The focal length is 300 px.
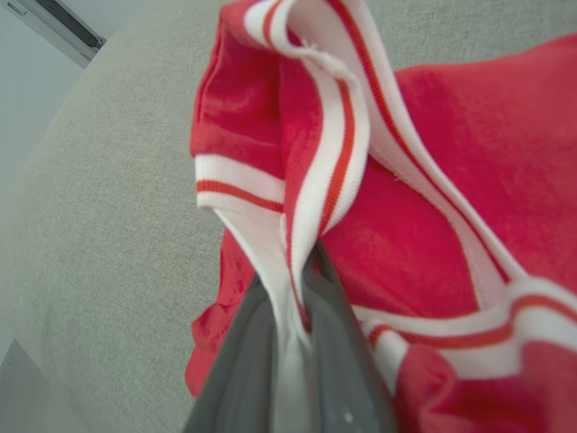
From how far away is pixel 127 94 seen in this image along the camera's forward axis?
12.41 inches

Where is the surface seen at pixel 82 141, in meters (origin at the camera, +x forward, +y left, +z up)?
(0.329, 0.236, 0.086)

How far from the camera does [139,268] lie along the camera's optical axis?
206 mm

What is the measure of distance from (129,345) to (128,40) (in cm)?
40.9

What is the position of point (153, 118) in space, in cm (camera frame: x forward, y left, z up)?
(26.8, 12.4, 9.0)

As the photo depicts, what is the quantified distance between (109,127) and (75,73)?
2.288 feet

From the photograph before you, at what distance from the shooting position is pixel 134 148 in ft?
0.864

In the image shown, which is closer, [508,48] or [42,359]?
[508,48]

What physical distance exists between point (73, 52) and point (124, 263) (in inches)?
35.40

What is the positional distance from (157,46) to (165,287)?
29.6 centimetres

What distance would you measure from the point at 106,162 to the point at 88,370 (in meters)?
0.181

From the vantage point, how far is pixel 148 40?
0.361 m

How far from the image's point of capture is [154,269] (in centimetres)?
19.8

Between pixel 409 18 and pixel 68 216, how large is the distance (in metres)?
0.328

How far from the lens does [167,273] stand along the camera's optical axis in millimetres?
191

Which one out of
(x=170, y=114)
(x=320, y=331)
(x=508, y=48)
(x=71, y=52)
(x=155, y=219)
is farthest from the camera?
(x=71, y=52)

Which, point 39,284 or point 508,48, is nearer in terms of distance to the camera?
point 508,48

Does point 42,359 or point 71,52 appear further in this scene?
point 71,52

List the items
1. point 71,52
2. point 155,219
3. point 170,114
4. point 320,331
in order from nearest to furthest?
point 320,331, point 155,219, point 170,114, point 71,52

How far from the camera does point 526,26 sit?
146 mm

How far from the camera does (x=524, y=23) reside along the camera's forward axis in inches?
5.79

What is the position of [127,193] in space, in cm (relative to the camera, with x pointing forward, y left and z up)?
(24.4, 13.4, 1.9)

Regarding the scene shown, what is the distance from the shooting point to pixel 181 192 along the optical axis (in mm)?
212
